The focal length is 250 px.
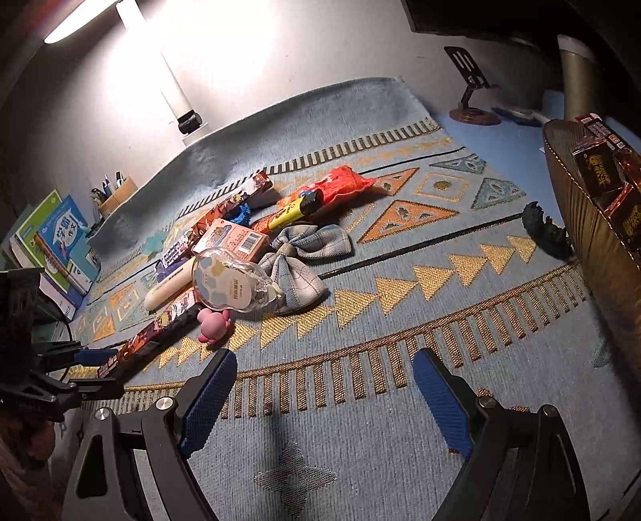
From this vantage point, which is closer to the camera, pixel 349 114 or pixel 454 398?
pixel 454 398

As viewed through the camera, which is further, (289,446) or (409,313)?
(409,313)

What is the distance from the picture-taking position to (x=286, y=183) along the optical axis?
28.3cm

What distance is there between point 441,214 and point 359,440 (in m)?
0.171

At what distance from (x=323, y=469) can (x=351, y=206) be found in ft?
0.667

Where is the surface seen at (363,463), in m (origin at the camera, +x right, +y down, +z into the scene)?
(0.020, 0.088, 0.095)

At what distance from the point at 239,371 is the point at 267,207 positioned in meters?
0.186

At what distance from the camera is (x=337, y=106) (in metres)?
0.283

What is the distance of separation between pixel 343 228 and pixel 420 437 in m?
0.164

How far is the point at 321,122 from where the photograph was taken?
0.963 ft

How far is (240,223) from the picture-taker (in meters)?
0.238

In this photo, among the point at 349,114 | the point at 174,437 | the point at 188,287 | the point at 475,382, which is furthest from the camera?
the point at 349,114

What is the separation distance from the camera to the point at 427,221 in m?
0.179

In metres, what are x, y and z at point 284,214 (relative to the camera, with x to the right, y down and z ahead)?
(-0.033, -0.057, 0.204)

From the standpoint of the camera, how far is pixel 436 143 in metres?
0.253

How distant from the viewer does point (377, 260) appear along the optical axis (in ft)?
0.563

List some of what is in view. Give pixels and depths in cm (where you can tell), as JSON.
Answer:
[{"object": "red packet", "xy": [341, 184], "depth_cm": 21.3}, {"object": "phone stand", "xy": [466, 68]}, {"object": "golden-brown basket", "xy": [589, 248]}, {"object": "grey fabric bow", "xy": [305, 256], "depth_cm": 18.7}]

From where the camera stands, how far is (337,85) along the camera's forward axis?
26.6 cm
